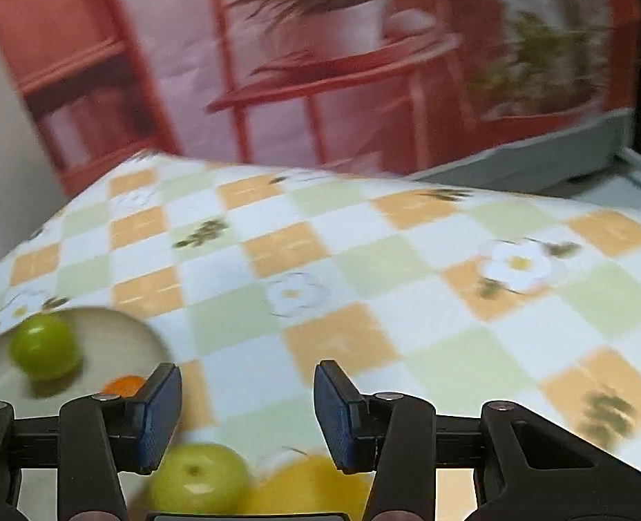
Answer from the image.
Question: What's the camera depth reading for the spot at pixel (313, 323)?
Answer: Roughly 12.7 inches

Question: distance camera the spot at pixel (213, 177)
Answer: Roughly 20.2 inches

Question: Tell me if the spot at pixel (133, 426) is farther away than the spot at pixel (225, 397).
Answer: No

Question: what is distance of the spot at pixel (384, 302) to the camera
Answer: Roughly 12.8 inches

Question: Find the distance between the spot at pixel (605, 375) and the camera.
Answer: Roughly 9.7 inches

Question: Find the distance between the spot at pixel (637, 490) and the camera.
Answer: Roughly 2.4 inches

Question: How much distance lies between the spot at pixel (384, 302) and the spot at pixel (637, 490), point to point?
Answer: Roughly 10.5 inches

